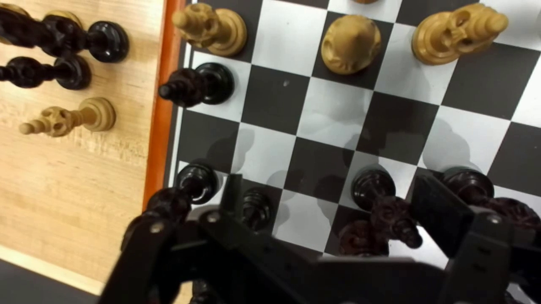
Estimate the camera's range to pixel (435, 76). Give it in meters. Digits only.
0.182
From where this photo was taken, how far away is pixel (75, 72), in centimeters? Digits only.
24.1
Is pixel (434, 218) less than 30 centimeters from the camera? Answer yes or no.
yes
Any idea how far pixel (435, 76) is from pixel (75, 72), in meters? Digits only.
0.256
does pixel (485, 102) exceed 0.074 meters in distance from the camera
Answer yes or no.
yes
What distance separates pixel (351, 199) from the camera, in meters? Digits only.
0.211
